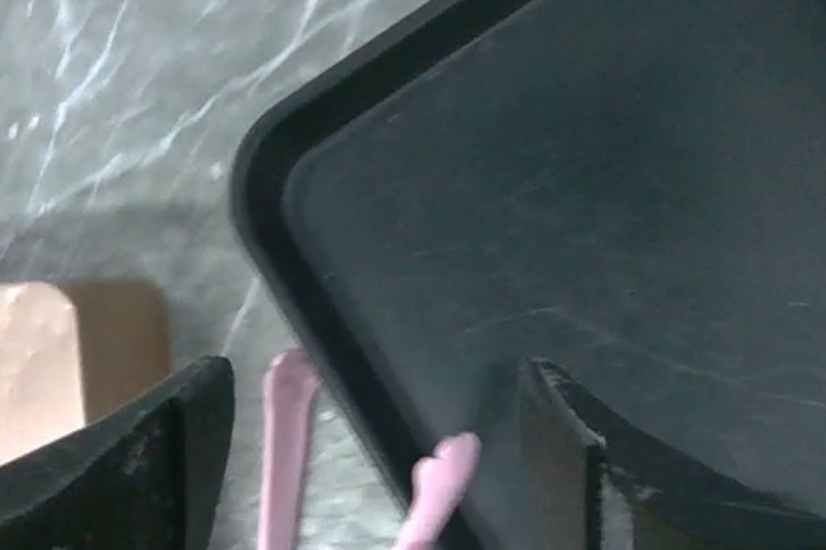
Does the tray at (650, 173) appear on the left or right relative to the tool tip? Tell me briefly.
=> Aligning the TCP with the tray at (650, 173) requires a shift to the right.
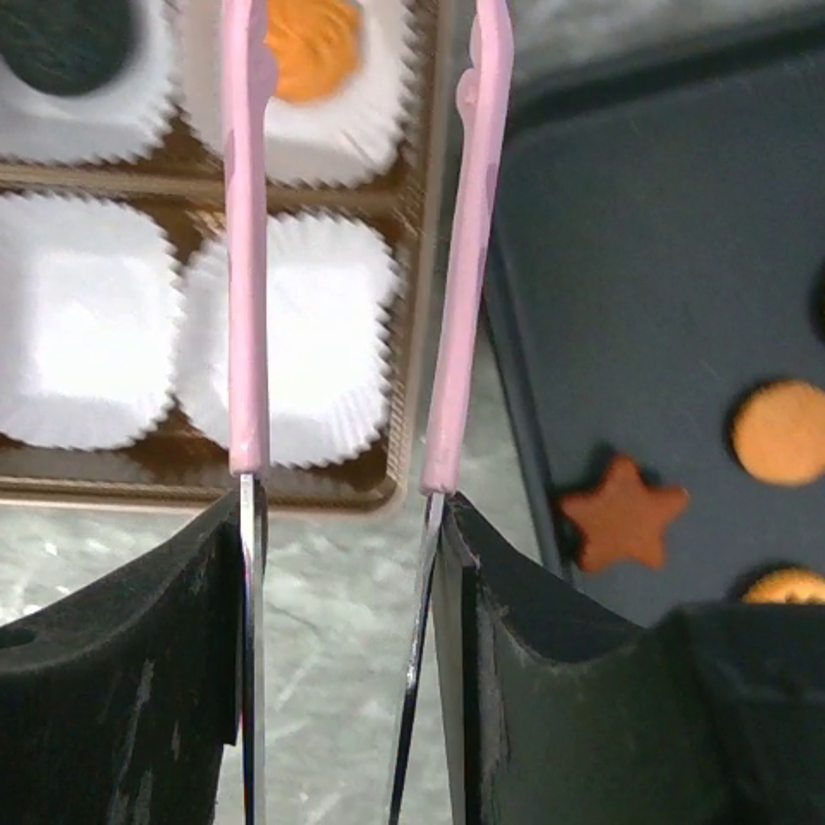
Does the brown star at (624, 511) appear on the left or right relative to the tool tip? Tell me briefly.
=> Aligning the TCP with the brown star at (624, 511) requires a shift to the right.
